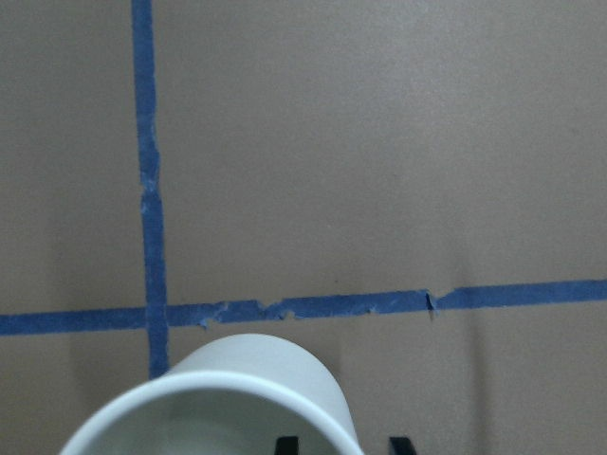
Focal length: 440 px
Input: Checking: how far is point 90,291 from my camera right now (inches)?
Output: about 8.0 inches
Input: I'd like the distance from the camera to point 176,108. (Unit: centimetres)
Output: about 20.8 centimetres
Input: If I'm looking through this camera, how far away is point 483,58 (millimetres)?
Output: about 208 millimetres
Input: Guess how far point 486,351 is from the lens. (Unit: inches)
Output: about 7.8 inches
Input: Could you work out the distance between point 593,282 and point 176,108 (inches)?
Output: about 8.3 inches
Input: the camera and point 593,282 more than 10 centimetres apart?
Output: yep
